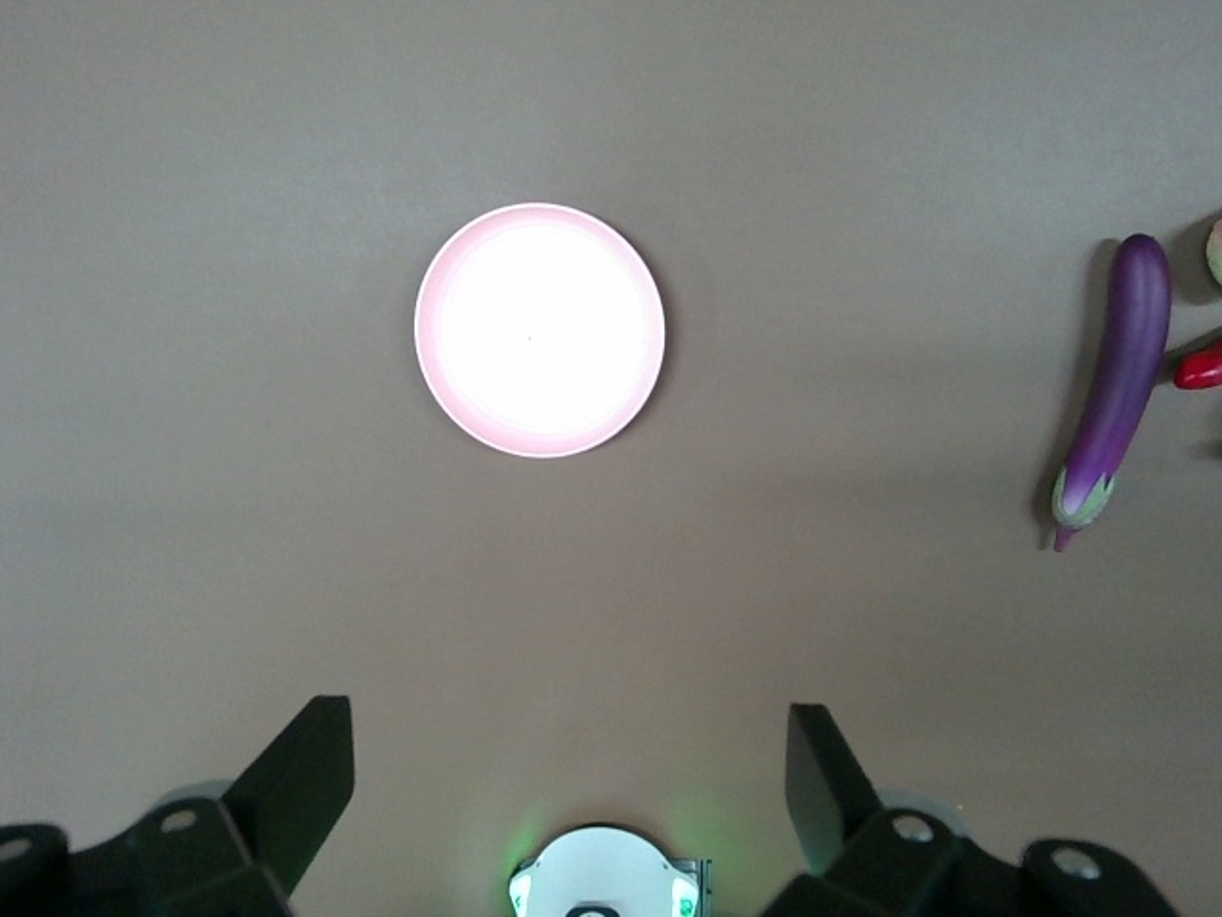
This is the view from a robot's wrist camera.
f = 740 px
1. In the picture, is moving to the purple eggplant from the centre a move towards or away from the right edge?
towards
2. Which border of the frame, left or right, lies furthest from the purple eggplant?
left
3. If this photo were rotated 180 degrees, would the red chili pepper near (1194, 367) end up left of centre?
yes
